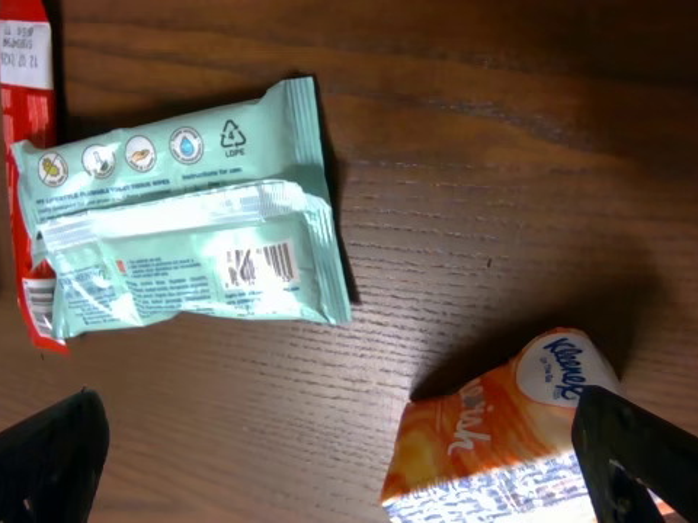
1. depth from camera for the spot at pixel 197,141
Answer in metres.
Roughly 0.159m
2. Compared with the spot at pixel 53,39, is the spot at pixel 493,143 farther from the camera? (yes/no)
No
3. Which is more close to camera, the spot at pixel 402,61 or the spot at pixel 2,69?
The spot at pixel 402,61
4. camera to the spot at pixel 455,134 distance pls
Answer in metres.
Roughly 0.152m
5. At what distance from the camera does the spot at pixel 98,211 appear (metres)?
Roughly 0.173m
